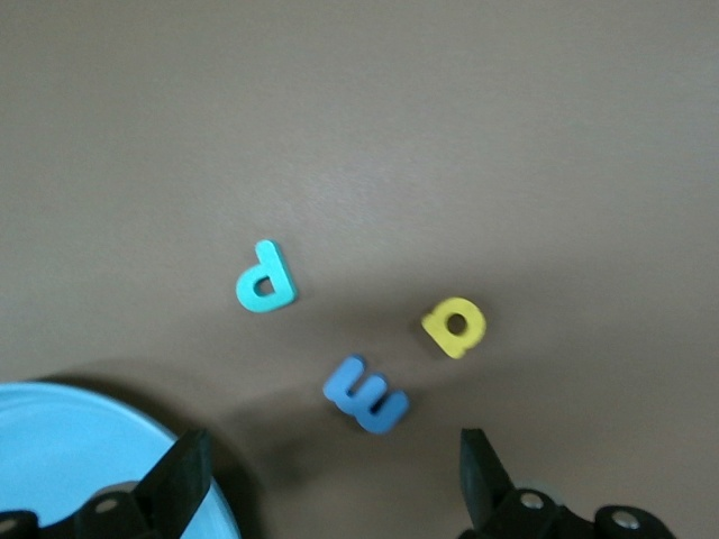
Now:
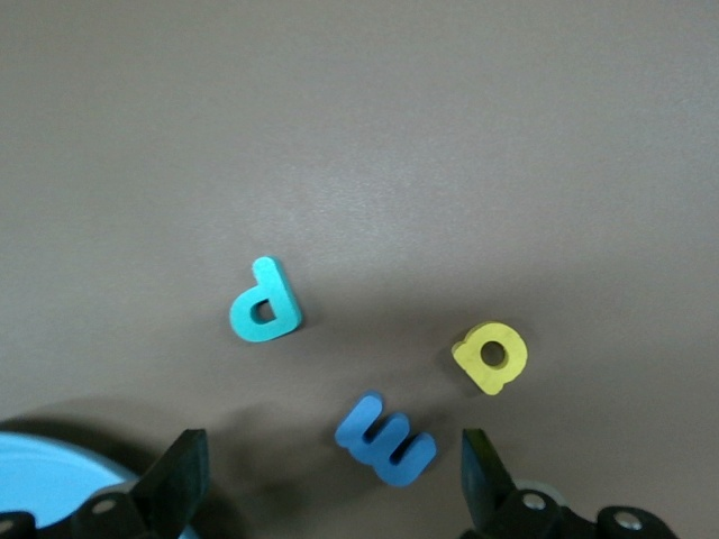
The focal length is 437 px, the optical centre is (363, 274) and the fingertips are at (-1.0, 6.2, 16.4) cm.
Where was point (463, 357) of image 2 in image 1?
[431, 326]
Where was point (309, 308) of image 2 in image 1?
[303, 284]
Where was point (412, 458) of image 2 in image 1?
[389, 411]
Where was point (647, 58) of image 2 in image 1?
[590, 77]
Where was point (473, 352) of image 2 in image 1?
[439, 322]
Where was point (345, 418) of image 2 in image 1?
[332, 376]
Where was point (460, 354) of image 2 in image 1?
[428, 324]
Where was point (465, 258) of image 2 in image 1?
[435, 244]
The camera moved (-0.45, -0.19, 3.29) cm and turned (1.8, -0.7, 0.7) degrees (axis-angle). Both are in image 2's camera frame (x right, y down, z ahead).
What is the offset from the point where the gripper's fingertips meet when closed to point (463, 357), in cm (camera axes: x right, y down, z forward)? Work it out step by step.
In image 1: (431, 326)
Lens distortion: small
Without the rotation = (431, 326) rotated by (-1.8, 0.7, -0.7) degrees = (437, 339)
Shift in x = 437 - 463 = -26 px
Pixels from centre = 437 - 363 = 74 px
Depth = (focal length · move right - pixels from centre · move ahead) / shift = (437 · (-0.45) - 74 · 3.29) / (-26) = (-196.65 - 243.46) / (-26) = -440.11 / (-26) = 16.9 cm
Right of the camera = (x - centre x) · depth / focal length = (463 - 363) · 16.9 / 437 = 3.9 cm
Down from the camera = (y - centre y) · depth / focal length = (357 - 274) · 16.9 / 437 = 3.2 cm
Offset = (right, down, depth) - fingertips = (3.9, 3.2, 16.9) - (-1.0, 6.2, 16.4) = (4.9, -3.0, 0.5) cm
Would the fingertips close on that exact spot? no
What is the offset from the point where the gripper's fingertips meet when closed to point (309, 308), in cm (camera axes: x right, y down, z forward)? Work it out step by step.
In image 1: (303, 284)
Lens distortion: small, but the point shifts too little to triangulate reliably
Depth by eye ≈ 17.9 cm
Right of the camera = (x - centre x) · depth / focal length = (309 - 363) · 17.9 / 437 = -2.2 cm
Down from the camera = (y - centre y) · depth / focal length = (308 - 274) · 17.9 / 437 = 1.4 cm
Offset = (right, down, depth) - fingertips = (-2.2, 1.4, 17.9) - (-1.0, 6.2, 16.4) = (-1.2, -4.8, 1.5) cm
Would the fingertips close on that exact spot? no
